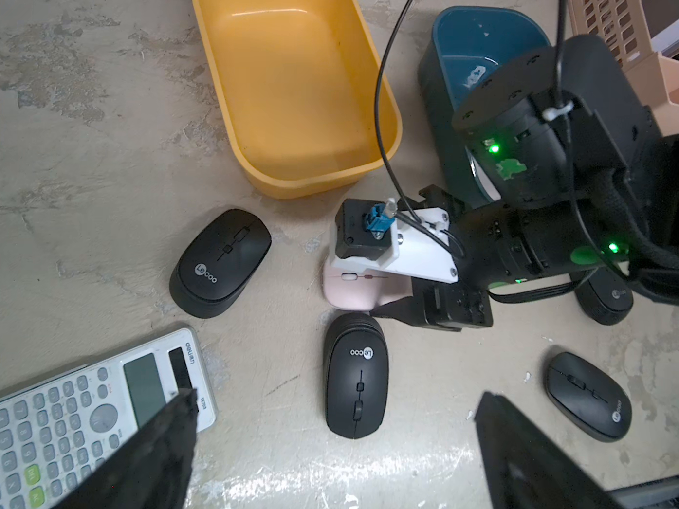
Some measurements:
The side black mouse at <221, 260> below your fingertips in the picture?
No.

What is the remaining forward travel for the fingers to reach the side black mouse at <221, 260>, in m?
0.178 m along the approach axis.

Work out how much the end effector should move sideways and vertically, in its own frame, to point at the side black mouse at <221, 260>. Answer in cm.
In the gripper's own frame, pointing the fingers straight at the side black mouse at <221, 260> calls for a shift of 10.8 cm to the left and 6.4 cm down.

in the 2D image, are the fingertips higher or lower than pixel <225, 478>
In the 2D image, the fingertips appear higher than pixel <225, 478>.

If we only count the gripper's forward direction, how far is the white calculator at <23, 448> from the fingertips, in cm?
7.6 cm from the fingertips.

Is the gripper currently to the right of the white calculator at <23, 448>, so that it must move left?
yes

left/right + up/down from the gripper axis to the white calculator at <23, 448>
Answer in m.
Move the gripper 0.226 m to the left and 0.145 m down.

